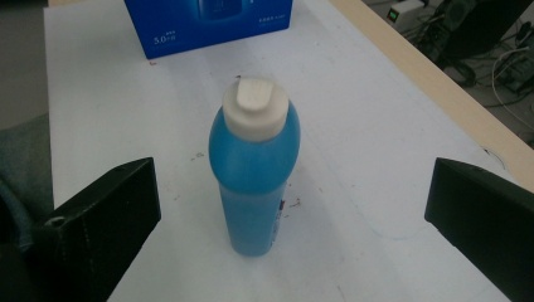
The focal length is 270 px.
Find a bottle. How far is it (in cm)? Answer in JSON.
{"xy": [255, 135], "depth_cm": 12.9}
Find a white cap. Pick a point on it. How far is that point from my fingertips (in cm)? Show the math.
Where the fingertips would meet: at (288, 166), depth ≈ 11.2 cm
White cap: at (256, 100), depth ≈ 12.2 cm
Ahead = object depth - fingertip depth = 12.2 - 11.2 = 1.0 cm
Right of the fingertips ≈ -1.3 cm
Down from the fingertips ≈ -2.9 cm
Straight-line distance = √(ahead² + right² + down²) = √(1.0² + (-1.3)² + (-2.9)²) = 3.3 cm
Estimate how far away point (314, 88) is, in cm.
40.5
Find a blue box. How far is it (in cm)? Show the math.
Pixel: (180, 25)
Opposite edges: (136, 29), (281, 29)
Apparent span = 281 - 136 = 145 px
Actual span ≈ 23.2 cm
Depth = focal length × actual span / apparent span = 270 × 23.2 / 145 = 43.2 cm
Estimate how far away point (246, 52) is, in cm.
44.3
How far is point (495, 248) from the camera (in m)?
0.071
